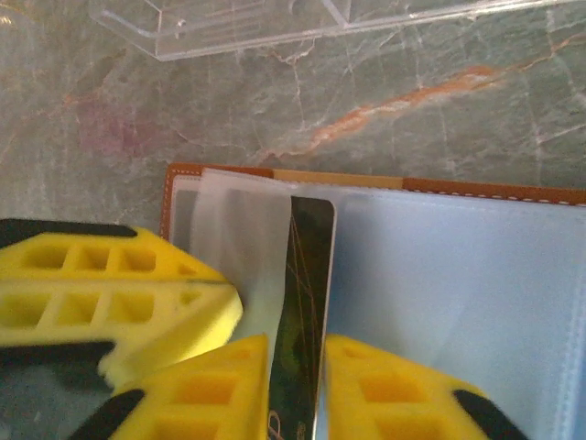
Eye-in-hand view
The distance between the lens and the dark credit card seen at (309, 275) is 8.8 cm.
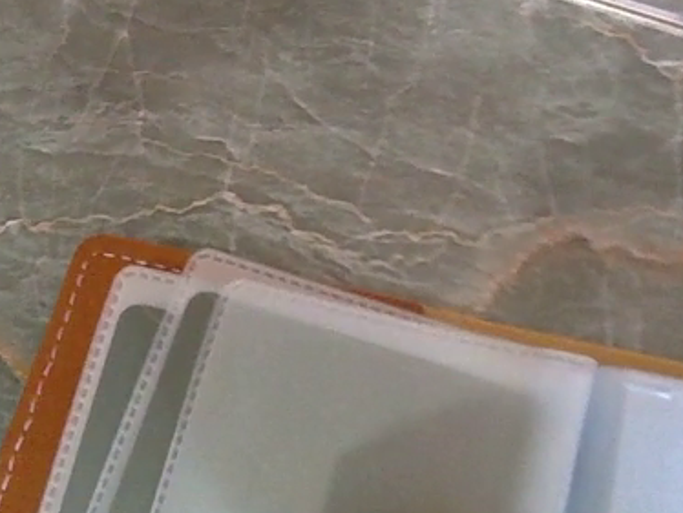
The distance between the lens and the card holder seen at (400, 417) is 10.1 cm.
